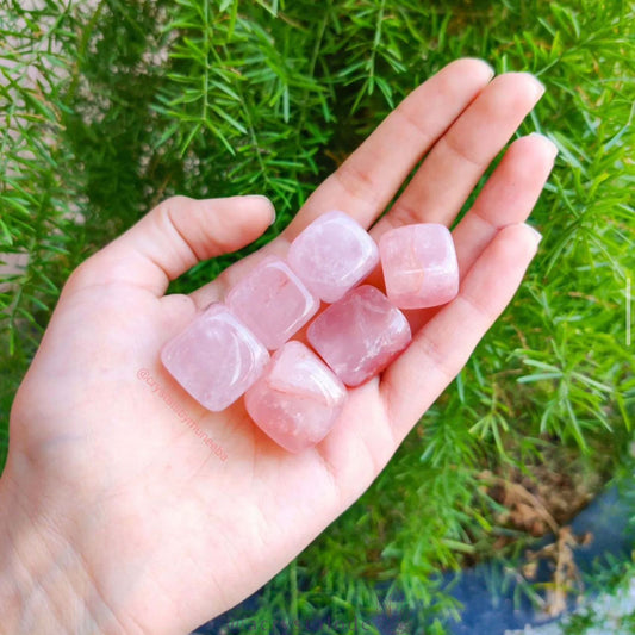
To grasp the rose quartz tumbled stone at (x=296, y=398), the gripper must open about 1.0 inches.
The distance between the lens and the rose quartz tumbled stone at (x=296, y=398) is 9.7 inches.
